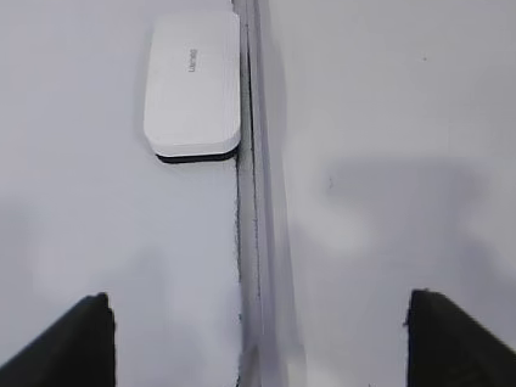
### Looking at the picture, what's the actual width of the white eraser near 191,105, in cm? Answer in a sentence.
The white eraser near 191,105 is approximately 6.0 cm in width.

